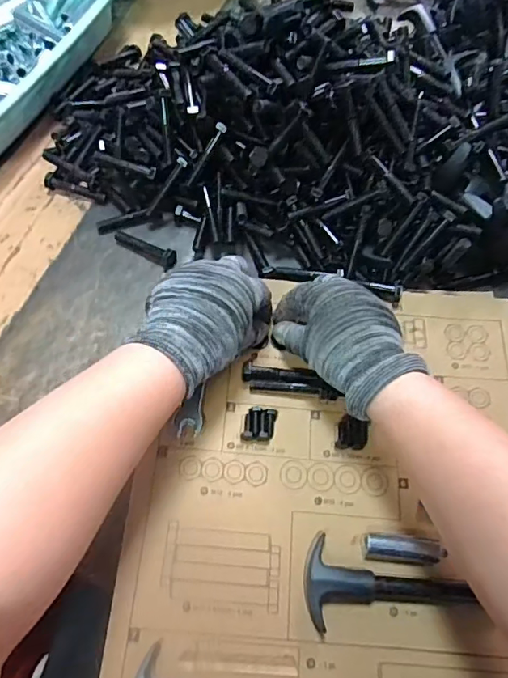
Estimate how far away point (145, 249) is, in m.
0.447
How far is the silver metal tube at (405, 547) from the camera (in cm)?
34.6
